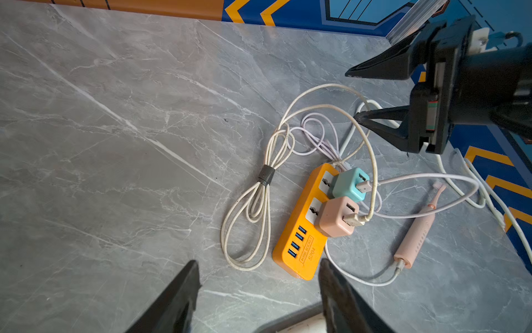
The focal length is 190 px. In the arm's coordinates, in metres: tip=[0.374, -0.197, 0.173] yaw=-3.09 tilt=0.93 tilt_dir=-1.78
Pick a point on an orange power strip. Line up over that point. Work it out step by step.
Orange power strip: at (299, 239)
Where the gripper would land: (218, 259)
Error right in the picture ≈ 0.098 m
Error up in the picture ≈ 0.021 m
Picture right, in the arm's axes = (cos(yaw), sin(yaw)) = (cos(-3.09), sin(-3.09)) = (-0.999, -0.052)
Picture up, in the arm's axes = (-sin(yaw), cos(yaw)) = (0.052, -0.999)
Move = error right * picture right + error up * picture up = 0.098 * (-0.999, -0.052) + 0.021 * (0.052, -0.999) = (-0.097, -0.026) m
Target = tip + move = (0.374, -0.197) + (-0.097, -0.026) = (0.277, -0.223) m
Distance to move = sqrt((-0.097)^2 + (-0.026)^2) = 0.100 m
Lined up before the move (within 0.02 m)? 0.100 >= 0.02, so no
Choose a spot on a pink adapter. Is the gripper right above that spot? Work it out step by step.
Pink adapter: at (336, 215)
Where the gripper would land: (218, 259)
Error right in the picture ≈ 0.126 m
Error up in the picture ≈ 0.045 m
Picture right, in the arm's axes = (cos(yaw), sin(yaw)) = (cos(-3.09), sin(-3.09)) = (-0.999, -0.052)
Picture up, in the arm's axes = (-sin(yaw), cos(yaw)) = (0.052, -0.999)
Move = error right * picture right + error up * picture up = 0.126 * (-0.999, -0.052) + 0.045 * (0.052, -0.999) = (-0.124, -0.052) m
Target = tip + move = (0.374, -0.197) + (-0.124, -0.052) = (0.250, -0.249) m
Distance to move = sqrt((-0.124)^2 + (-0.052)^2) = 0.134 m
Lined up (within 0.02 m)? 0.134 >= 0.02, so no
